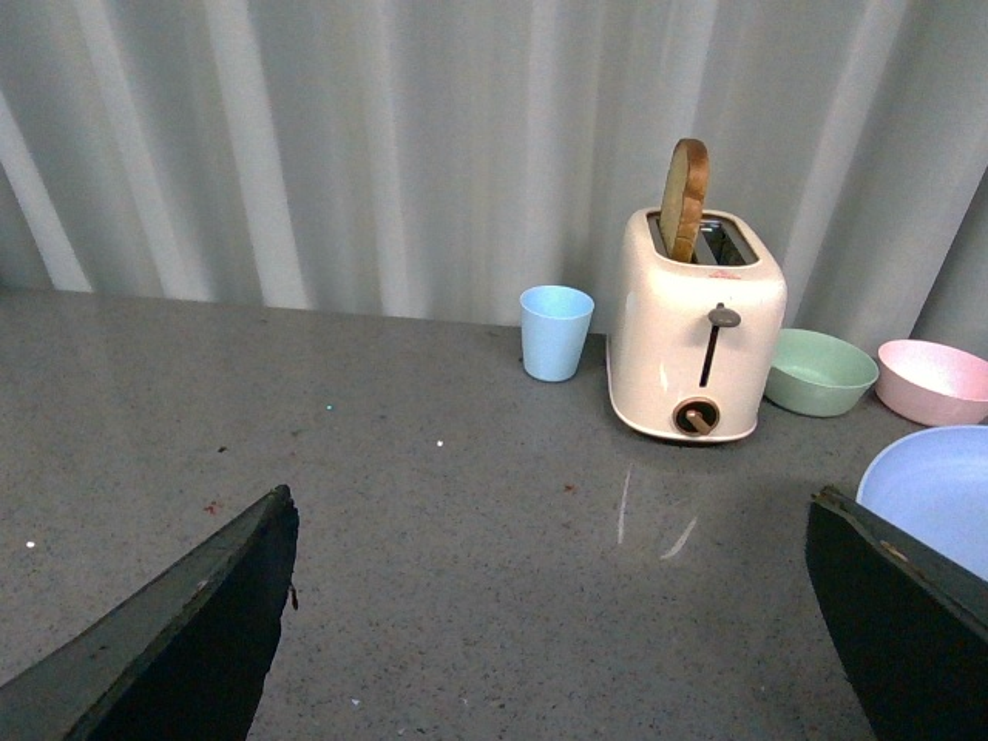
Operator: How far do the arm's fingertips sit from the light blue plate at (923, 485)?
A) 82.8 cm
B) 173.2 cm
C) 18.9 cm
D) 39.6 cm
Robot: D
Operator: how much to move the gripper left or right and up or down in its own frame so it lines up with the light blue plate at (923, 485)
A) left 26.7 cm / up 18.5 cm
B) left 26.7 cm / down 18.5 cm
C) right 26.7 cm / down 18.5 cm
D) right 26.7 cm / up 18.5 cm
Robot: C
